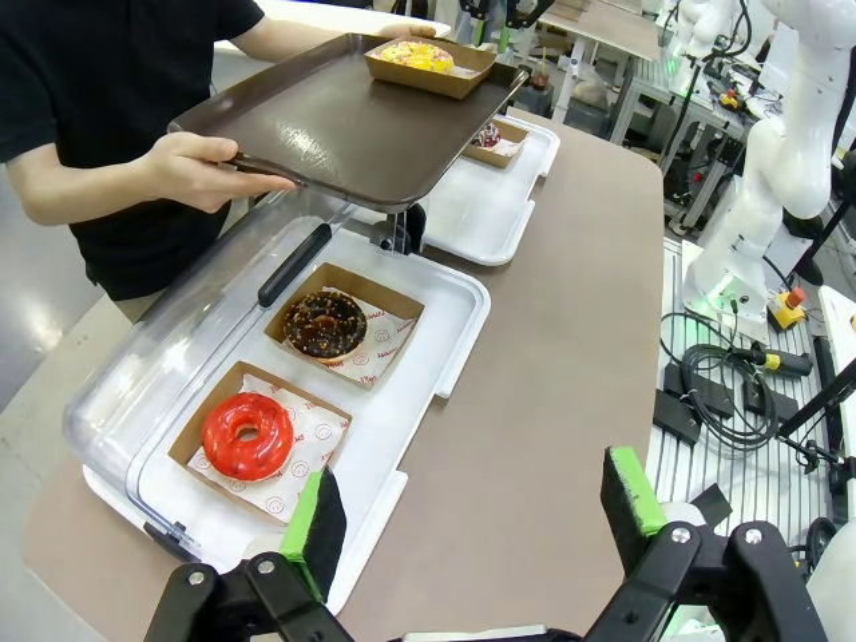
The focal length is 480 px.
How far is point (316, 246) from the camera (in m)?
0.373
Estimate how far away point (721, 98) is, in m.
2.025
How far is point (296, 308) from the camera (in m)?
0.536
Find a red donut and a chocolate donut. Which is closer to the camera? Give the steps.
Red donut: pixel (248, 434), depth ≈ 44.7 cm
Chocolate donut: pixel (323, 325), depth ≈ 53.3 cm
Comparison: 44.7 < 53.3
Closer to the camera: red donut
